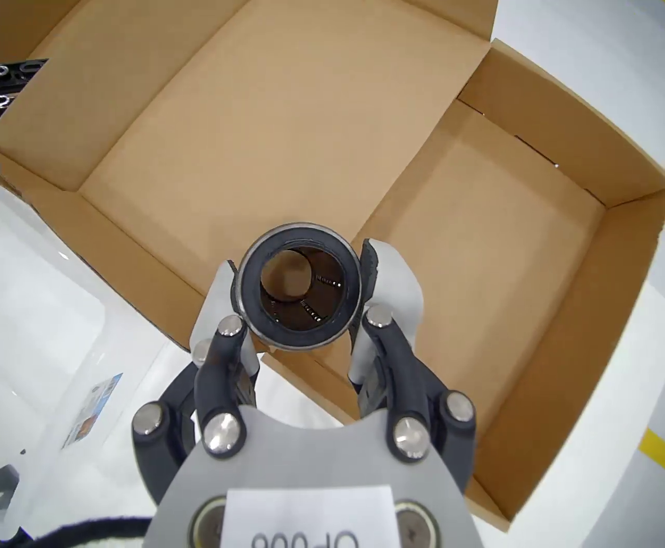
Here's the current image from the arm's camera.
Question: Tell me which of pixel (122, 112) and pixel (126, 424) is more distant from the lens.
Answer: pixel (126, 424)

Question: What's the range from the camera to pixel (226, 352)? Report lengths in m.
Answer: 0.076 m

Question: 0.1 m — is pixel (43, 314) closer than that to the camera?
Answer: no

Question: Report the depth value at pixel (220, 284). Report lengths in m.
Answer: 0.099 m

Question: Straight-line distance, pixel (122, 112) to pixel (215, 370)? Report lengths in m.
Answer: 0.219 m

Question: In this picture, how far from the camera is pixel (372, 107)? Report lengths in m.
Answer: 0.179 m

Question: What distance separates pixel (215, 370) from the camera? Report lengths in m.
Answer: 0.070 m

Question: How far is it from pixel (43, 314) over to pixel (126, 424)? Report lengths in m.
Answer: 0.134 m

